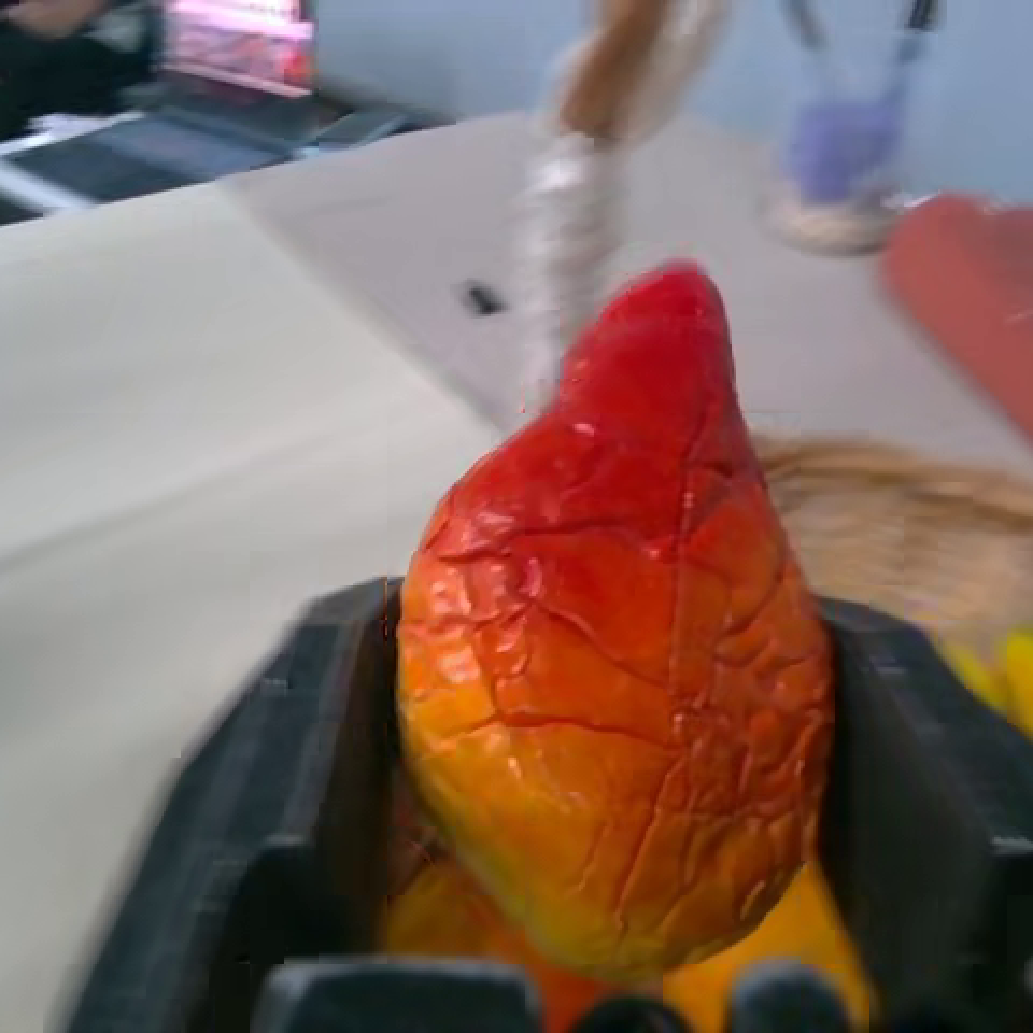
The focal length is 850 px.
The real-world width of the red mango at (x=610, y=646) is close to 3.9 centimeters.
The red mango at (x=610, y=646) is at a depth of 7.1 centimeters.
